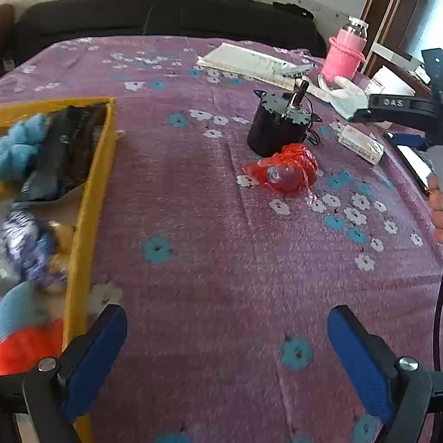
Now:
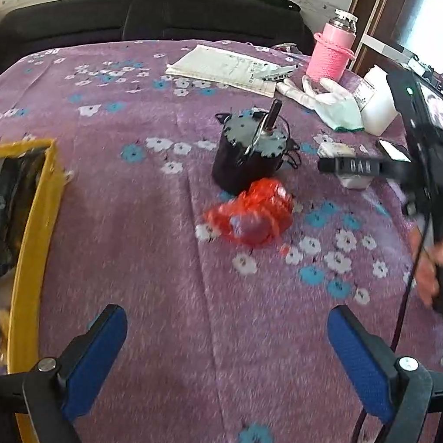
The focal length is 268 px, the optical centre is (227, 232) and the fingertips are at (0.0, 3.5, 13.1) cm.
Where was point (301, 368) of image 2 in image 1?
[332, 292]
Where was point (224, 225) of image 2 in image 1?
[262, 176]
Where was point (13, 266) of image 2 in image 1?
[77, 186]
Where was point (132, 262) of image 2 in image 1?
[183, 199]
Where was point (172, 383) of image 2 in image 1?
[222, 294]
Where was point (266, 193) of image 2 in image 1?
[297, 151]
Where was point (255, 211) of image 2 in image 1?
[289, 163]
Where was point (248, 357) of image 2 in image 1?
[287, 278]
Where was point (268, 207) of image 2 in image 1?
[299, 161]
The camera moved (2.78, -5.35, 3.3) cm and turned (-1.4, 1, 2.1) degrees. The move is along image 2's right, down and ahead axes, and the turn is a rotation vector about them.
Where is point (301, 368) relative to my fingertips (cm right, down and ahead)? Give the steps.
Same point in image 1: (332, 292)
Lens distortion: too large to triangulate
Depth by eye ≈ 16.0 cm
Right of the camera ≈ 5.0 cm
Down from the camera ≈ 9.2 cm
From the fingertips = (right, down, depth) - fingertips = (5.0, 9.2, 16.0) - (0.0, 3.5, 13.1) = (5.0, 5.7, 2.9) cm
Would closing now pinch that exact spot? no
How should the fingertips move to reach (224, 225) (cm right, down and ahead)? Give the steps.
Same point in image 1: (262, 176)
Lens distortion: small
With the camera's turn undone = (262, 176) rotated by (1.4, -1, -2.1) degrees = (255, 168)
Parallax in y = 168 - 225 = -57 px
Pixels from centre = 168 - 232 = -64 px
Depth = (focal length × move down - pixels from centre × move ahead) / parallax = (268 × (-5.35) - (-64) × 3.3) / (-57) = (-1433.8 - (-211.2)) / (-57) = -1222.6 / (-57) = 21.4 cm
Right of the camera = (x - centre x) × depth / focal length = (224 - 227) × 21.4 / 268 = -0.2 cm
Down from the camera = (y - centre y) × depth / focal length = (225 - 232) × 21.4 / 268 = -0.6 cm
From the fingertips = (right, down, depth) - fingertips = (-0.2, -0.6, 21.4) - (0.0, 3.5, 13.1) = (-0.2, -4.1, 8.3) cm
Would closing now pinch that exact spot? no
